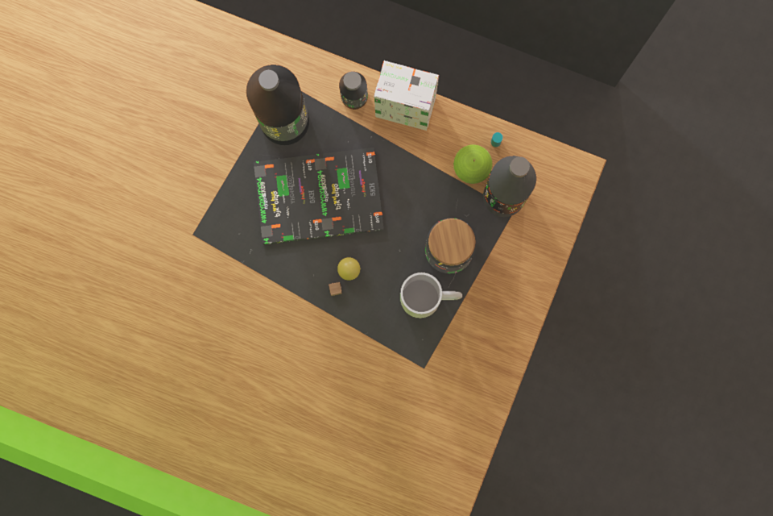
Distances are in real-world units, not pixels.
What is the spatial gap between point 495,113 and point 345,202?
0.780 metres

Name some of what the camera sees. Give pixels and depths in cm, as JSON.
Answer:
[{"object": "mug", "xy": [423, 295], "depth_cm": 234.8}, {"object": "bottle", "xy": [353, 90], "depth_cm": 228.8}]

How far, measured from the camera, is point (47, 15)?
7.914ft

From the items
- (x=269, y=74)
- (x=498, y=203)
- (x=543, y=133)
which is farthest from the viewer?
(x=543, y=133)

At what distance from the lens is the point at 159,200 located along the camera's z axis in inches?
93.47

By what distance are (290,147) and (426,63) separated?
2.473ft

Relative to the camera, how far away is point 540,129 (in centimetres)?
302.5

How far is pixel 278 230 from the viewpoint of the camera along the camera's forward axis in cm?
235.4

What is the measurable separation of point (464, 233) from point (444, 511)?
488 mm

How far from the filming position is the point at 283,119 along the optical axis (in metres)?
2.181

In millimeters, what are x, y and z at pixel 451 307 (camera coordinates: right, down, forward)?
(115, 88, 2349)

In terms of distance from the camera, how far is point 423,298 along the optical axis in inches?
92.41

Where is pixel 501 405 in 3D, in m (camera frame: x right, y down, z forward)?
(0.201, 0.258, 2.331)

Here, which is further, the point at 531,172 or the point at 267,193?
the point at 267,193

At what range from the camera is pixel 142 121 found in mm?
2390

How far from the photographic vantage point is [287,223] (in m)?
2.355

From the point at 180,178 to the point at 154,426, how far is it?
0.441 meters

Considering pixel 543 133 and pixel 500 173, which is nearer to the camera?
pixel 500 173
